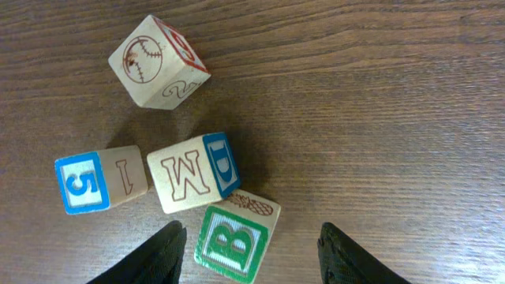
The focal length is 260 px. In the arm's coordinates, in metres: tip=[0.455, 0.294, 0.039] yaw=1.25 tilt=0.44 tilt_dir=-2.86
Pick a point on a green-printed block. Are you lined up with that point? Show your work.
Green-printed block: at (233, 237)
Where the gripper would land: (260, 218)
Gap right in the picture ≈ -0.011 m
Gap up in the picture ≈ -0.009 m
Picture right, in the arm's axes = (cos(yaw), sin(yaw)) = (cos(1.25), sin(1.25)) = (0.315, 0.949)
Picture up, in the arm's axes = (-sin(yaw), cos(yaw)) = (-0.949, 0.315)
Move = gap right × picture right + gap up × picture up = -0.011 × (0.315, 0.949) + (-0.009) × (-0.949, 0.315) = (0.005, -0.013) m
New position = tip + move = (0.455, 0.294) + (0.005, -0.013) = (0.460, 0.281) m
Length of the move = √(0.005² + (-0.013)²) = 0.014 m
Lined up (within 0.02 m)? 0.014 < 0.02, so yes
